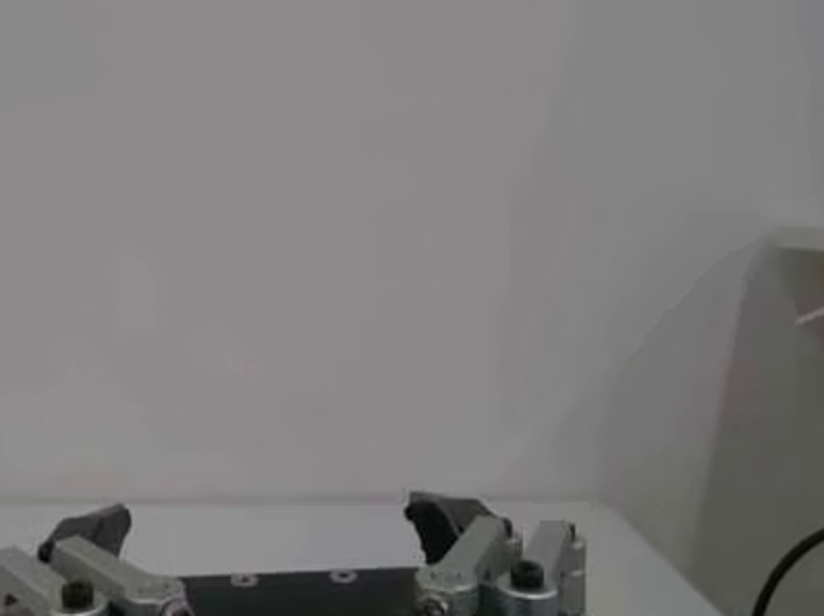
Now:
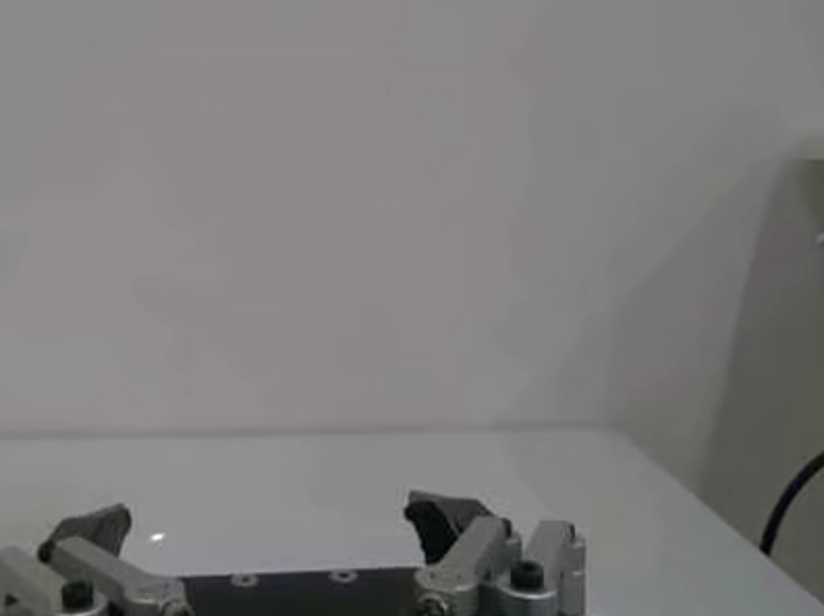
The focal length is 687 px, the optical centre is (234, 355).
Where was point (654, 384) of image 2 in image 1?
[643, 459]
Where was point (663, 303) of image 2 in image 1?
[650, 381]
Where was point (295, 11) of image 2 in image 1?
[293, 101]
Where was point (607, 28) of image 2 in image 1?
[590, 121]
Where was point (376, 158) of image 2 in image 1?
[370, 239]
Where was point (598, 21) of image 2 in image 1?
[582, 115]
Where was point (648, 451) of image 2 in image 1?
[639, 524]
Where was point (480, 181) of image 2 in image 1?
[470, 262]
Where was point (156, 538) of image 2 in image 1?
hidden
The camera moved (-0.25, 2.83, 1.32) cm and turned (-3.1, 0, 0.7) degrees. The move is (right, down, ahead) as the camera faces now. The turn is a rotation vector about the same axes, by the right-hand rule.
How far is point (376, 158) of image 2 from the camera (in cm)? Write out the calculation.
In image 1: (370, 239)
Lens distortion: small
With the camera's turn undone = (370, 239) rotated by (3.1, 0, -0.7) degrees = (370, 199)
Parallax in y = 199 - 158 = 41 px
Pixels from centre = 199 - 355 = -156 px
Depth = (focal length · move down - pixels from centre · move ahead) / parallax = (687 · 2.83 - (-156) · 1.32) / 41 = (1944.21 - (-205.92)) / 41 = 2150.13 / 41 = 52.4 cm
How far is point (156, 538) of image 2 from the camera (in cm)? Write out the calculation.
In image 1: hidden, so can't triangulate
Depth by eye ≈ 42.6 cm
